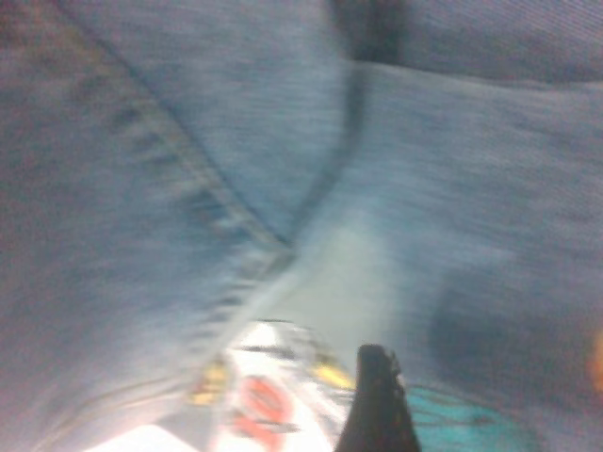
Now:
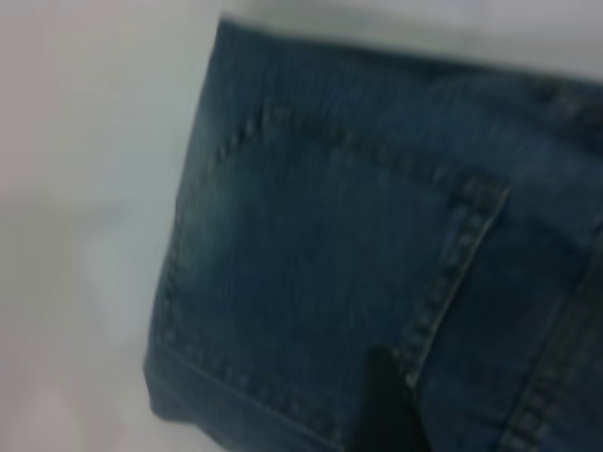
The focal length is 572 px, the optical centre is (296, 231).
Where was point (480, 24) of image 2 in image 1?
out of view
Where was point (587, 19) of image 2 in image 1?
out of view
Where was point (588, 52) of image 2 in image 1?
out of view
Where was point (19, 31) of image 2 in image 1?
out of view
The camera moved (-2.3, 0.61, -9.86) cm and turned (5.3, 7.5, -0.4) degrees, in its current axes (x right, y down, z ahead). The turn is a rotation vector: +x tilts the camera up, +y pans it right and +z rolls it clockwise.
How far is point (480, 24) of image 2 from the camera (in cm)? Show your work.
Match in image 1: out of view, so can't triangulate
Depth by eye: about 26.3 cm
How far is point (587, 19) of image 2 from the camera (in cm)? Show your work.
Match in image 1: out of view, so can't triangulate
Depth by eye: about 24.5 cm
